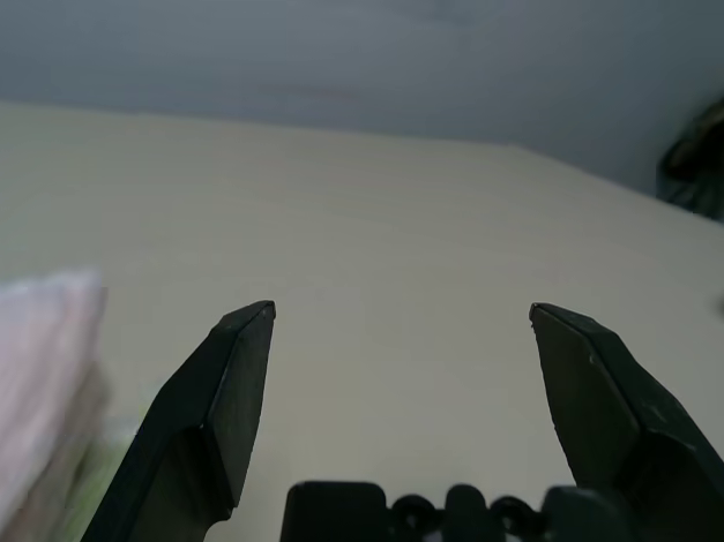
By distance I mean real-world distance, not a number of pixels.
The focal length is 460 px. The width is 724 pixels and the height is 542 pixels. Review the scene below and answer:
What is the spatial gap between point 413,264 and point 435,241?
7.4 cm

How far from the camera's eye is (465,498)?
6.2 cm

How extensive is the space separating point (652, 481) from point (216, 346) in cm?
8.5

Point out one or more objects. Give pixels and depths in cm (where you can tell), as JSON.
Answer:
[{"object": "pale green towel", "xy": [92, 481]}, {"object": "folded pink towel", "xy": [37, 374], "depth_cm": 11.3}, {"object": "bare beige table", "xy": [383, 223], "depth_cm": 52.2}]

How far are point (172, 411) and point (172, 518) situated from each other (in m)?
0.017

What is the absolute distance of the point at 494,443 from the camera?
0.769ft

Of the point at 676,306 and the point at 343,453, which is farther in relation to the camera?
the point at 676,306

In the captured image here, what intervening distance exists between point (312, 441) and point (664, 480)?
171 millimetres

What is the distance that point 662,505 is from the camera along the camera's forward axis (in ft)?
0.235

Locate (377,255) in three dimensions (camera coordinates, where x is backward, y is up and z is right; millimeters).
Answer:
(-439, 14, 14)

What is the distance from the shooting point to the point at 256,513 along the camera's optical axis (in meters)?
0.180

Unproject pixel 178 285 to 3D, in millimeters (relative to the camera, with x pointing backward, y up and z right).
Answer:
(-334, -11, -136)

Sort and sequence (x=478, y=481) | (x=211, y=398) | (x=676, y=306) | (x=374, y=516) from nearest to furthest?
(x=374, y=516)
(x=211, y=398)
(x=478, y=481)
(x=676, y=306)

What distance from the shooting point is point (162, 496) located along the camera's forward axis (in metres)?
0.070

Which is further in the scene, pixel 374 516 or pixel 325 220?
pixel 325 220

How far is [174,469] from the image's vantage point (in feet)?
0.248

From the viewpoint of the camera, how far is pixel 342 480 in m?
0.200

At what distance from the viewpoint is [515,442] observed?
23.7 centimetres
